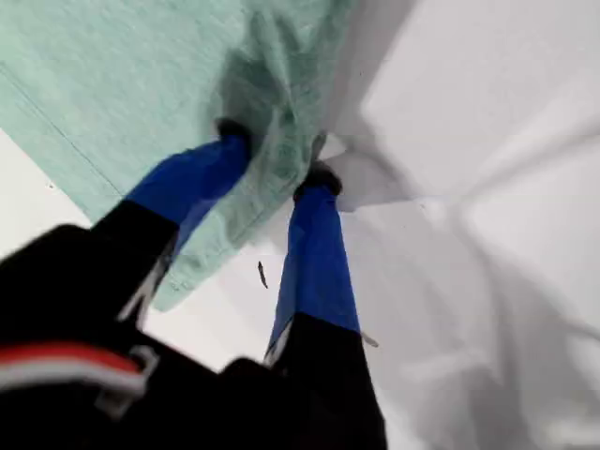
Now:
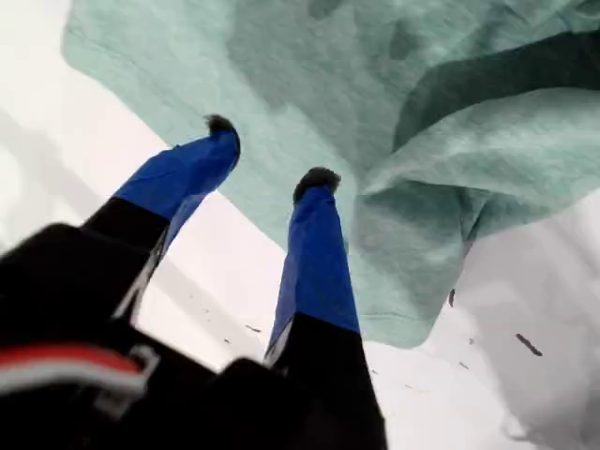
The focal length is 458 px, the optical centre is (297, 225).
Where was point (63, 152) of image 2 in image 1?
out of view
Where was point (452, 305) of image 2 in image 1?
hidden
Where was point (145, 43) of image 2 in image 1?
out of view
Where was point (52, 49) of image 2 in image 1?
out of view
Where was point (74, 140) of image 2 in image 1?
out of view
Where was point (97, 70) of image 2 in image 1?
out of view
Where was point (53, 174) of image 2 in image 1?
out of view
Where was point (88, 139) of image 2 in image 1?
out of view
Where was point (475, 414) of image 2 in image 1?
out of view
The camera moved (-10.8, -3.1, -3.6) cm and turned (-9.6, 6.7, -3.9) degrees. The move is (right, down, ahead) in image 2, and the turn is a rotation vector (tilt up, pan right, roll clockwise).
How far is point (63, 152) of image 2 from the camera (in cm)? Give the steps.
Match in image 1: out of view, so can't triangulate
Depth ~ 31.0 cm
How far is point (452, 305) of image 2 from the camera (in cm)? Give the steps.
Match in image 1: hidden, so can't triangulate
Depth ~ 24.6 cm
